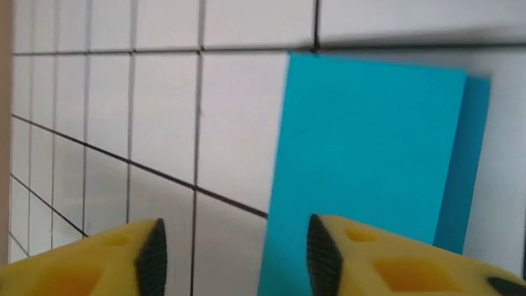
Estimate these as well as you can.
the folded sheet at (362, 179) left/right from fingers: Right by 60 millimetres.
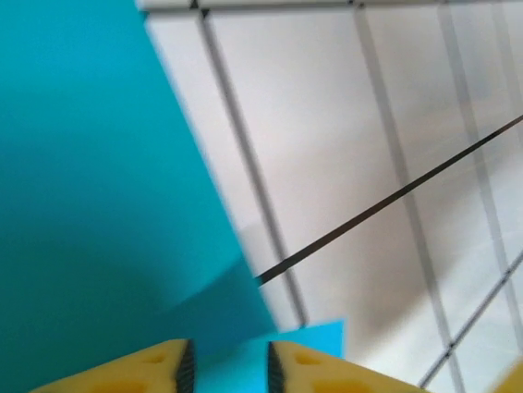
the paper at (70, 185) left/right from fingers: Left by 45 millimetres.
